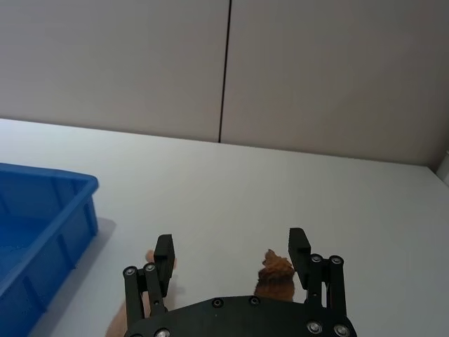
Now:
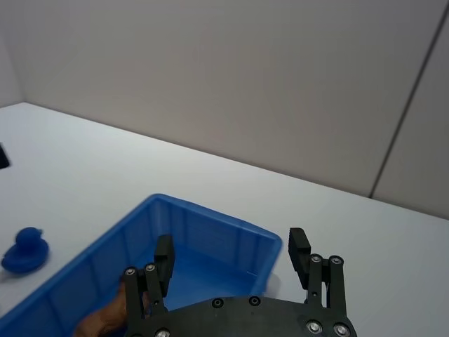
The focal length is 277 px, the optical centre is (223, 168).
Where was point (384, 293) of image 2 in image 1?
[214, 213]
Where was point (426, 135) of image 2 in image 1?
[247, 75]
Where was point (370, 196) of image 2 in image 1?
[219, 140]
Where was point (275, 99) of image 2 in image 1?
[109, 54]
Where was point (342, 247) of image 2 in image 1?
[184, 185]
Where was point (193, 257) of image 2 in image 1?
[16, 222]
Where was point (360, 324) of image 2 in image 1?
[187, 243]
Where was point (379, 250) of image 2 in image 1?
[217, 181]
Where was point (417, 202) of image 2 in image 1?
[255, 138]
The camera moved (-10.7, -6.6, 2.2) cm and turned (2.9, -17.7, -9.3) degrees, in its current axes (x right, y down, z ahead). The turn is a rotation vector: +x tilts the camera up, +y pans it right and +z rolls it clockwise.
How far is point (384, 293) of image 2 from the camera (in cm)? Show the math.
Same point in image 1: (214, 213)
Lens distortion: small
Corrected for the turn = (214, 213) rotated by (-2.9, 17.7, 9.3) degrees = (293, 234)
Disparity in x = 293 - 384 = -91 px
Pixels from centre = 293 - 223 = 70 px
Depth = (focal length * move right - pixels from centre * move ahead) / disparity = (277 * (-10.7) - 70 * 2.2) / (-91) = (-2963.9 - 154) / (-91) = -3117.9 / (-91) = 34.3 cm
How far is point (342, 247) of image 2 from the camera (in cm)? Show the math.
Same point in image 1: (184, 185)
Lens distortion: small
Corrected for the turn = (184, 185) rotated by (-2.9, 17.7, 9.3) degrees = (266, 200)
Disparity in x = 266 - 342 = -76 px
Pixels from centre = 266 - 223 = 43 px
Depth = (focal length * move right - pixels from centre * move ahead) / disparity = (277 * (-10.7) - 43 * 2.2) / (-76) = (-2963.9 - 94.6) / (-76) = -3058.5 / (-76) = 40.2 cm
